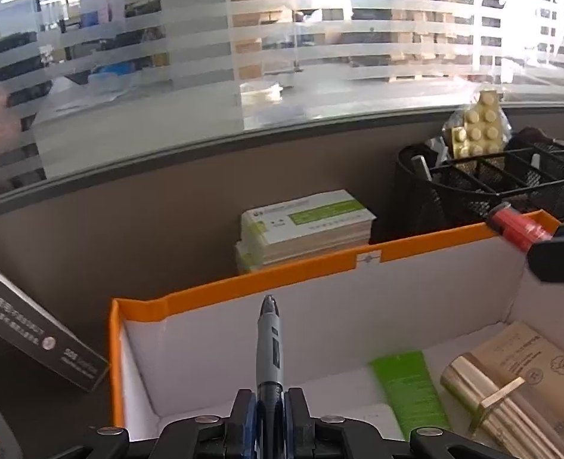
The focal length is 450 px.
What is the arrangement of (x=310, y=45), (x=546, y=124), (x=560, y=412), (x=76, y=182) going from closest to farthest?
(x=560, y=412) → (x=76, y=182) → (x=310, y=45) → (x=546, y=124)

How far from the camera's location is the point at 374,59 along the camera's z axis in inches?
13.81

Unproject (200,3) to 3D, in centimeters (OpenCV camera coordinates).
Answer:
(-5.6, -16.0, 28.2)

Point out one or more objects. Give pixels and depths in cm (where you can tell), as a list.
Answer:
- green tube (411, 390): 26.9 cm
- dark carton (18, 322): 23.2 cm
- orange-rimmed white box (250, 280): 23.1 cm
- black mesh organiser (507, 178)
- blue-grey pen (271, 351): 14.0 cm
- gold case (507, 417): 21.9 cm

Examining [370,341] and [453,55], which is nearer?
[370,341]

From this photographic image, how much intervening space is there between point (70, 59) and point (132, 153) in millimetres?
86

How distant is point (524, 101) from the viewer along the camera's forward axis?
1.421 ft

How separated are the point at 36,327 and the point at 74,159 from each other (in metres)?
0.125

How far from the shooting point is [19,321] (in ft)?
0.762

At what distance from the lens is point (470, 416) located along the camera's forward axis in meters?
0.238

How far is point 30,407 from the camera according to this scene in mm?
278

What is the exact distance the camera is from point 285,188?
1.208 ft

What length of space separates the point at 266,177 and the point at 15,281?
8.62 inches

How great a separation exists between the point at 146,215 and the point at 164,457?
0.274 m

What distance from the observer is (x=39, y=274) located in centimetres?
31.5

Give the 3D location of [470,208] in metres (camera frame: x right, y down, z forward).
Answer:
(0.145, -0.020, 0.322)

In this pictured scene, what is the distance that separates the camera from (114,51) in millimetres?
275

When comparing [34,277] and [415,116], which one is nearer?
[34,277]
